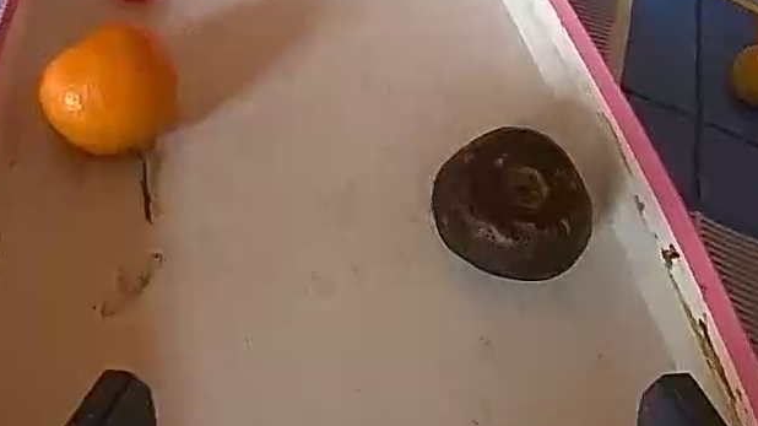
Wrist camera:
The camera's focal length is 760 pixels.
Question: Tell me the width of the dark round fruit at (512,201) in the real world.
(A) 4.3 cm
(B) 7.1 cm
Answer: A

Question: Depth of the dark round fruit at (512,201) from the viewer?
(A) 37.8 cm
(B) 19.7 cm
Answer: B

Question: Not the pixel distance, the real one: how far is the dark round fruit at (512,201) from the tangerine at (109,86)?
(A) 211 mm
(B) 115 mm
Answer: B

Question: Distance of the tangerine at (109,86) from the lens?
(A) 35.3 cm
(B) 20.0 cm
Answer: B

